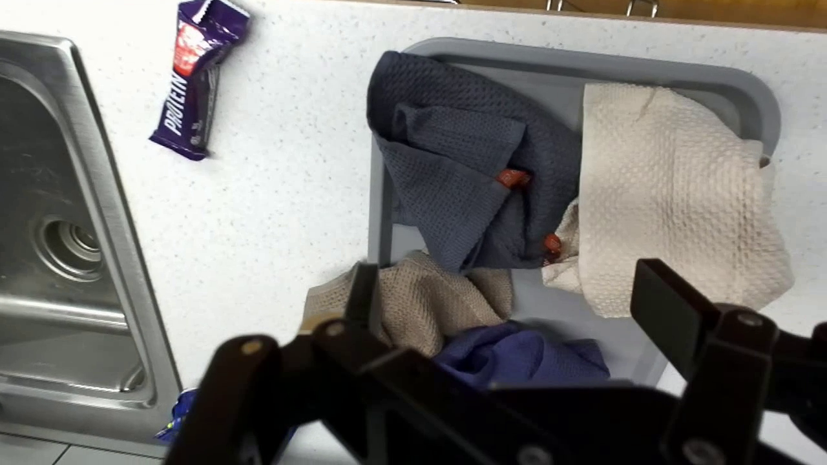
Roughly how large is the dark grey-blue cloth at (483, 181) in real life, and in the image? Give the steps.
Physical span ≈ 16.4 cm
Edge pixels: (373, 132), (561, 216)
Apparent span = √((561 - 373)² + (216 - 132)²) = 206 px
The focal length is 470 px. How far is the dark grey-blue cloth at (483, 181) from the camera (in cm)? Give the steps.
Distance = focal length × physical span / apparent span = 470 × 16.4 / 206 = 37.4 cm
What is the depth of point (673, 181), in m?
0.320
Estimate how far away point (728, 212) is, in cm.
29.9
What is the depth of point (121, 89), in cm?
41.0
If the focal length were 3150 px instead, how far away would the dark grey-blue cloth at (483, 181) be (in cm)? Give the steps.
Distance = focal length × physical span / apparent span = 3150 × 16.4 / 206 = 250.8 cm
